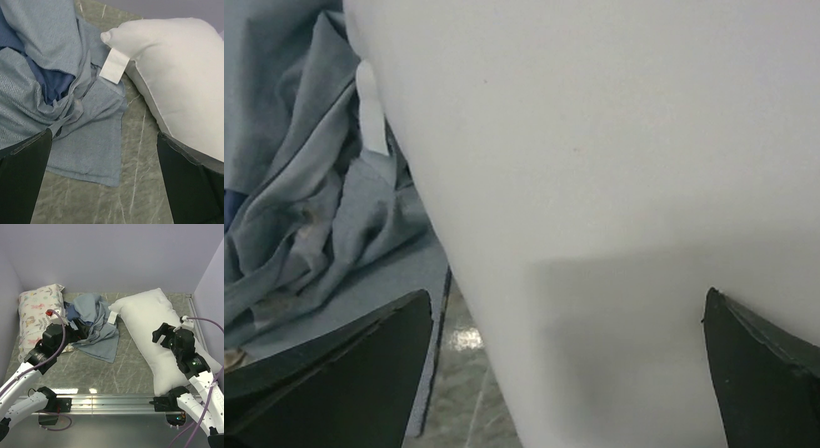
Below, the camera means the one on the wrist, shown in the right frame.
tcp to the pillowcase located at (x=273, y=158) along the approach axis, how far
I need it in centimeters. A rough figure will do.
About 25 cm
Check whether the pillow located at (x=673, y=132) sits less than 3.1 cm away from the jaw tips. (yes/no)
No
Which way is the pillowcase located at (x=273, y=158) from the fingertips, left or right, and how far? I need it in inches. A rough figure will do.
Left by 11 in
